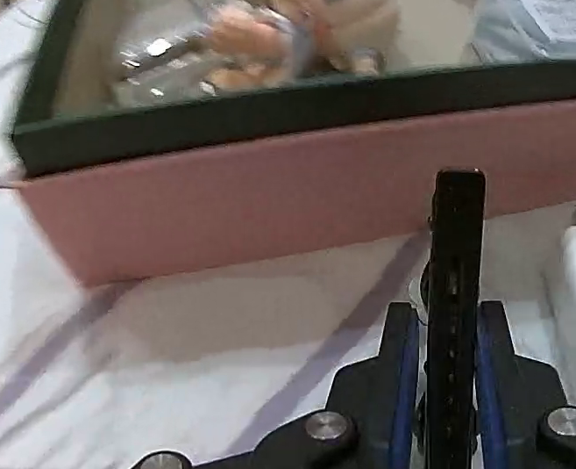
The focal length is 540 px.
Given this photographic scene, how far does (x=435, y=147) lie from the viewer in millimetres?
128

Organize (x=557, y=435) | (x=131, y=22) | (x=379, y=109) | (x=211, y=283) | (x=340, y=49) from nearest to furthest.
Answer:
1. (x=557, y=435)
2. (x=379, y=109)
3. (x=211, y=283)
4. (x=340, y=49)
5. (x=131, y=22)

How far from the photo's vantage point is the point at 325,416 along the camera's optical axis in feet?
0.277

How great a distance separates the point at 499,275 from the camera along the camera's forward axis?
14.7 cm

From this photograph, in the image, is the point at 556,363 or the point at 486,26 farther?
the point at 486,26

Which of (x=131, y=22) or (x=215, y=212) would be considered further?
(x=131, y=22)

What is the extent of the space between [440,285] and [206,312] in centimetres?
6.7

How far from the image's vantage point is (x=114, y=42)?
0.201m

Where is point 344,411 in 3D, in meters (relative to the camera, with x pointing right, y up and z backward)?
(0.008, -0.030, -0.089)

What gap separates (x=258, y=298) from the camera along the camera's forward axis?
14.9 centimetres

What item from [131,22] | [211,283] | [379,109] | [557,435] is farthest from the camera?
[131,22]

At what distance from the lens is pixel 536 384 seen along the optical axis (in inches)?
3.37

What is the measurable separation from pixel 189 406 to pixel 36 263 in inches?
2.68

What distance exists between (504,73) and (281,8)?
8.3 centimetres

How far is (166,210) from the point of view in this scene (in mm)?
133

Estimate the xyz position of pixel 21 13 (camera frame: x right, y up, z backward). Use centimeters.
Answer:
(-14.9, 10.7, -24.6)

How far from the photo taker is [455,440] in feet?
0.333

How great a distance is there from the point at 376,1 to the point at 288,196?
0.084 metres

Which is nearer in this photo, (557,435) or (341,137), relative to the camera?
(557,435)

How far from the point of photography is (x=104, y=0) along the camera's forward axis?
0.634 feet

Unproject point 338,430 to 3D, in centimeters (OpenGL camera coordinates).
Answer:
(0.7, -3.1, -8.1)

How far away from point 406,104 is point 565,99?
0.045 meters

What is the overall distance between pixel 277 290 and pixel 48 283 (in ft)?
0.234
